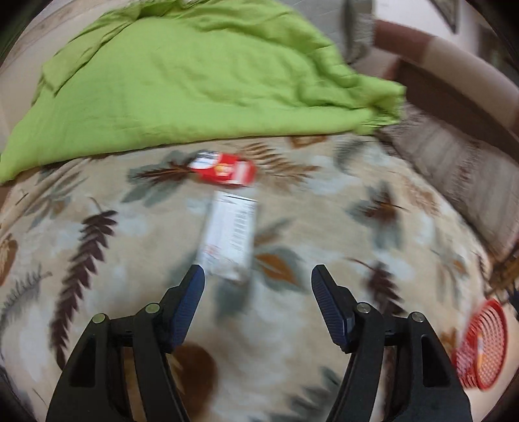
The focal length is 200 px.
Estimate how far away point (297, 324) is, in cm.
17.8
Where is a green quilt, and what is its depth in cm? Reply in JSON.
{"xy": [154, 73], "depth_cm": 31.2}
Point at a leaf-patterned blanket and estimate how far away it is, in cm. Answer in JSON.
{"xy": [96, 233], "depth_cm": 20.5}
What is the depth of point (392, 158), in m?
0.441
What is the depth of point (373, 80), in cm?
39.8
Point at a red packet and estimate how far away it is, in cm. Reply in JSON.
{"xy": [215, 167], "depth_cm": 28.7}
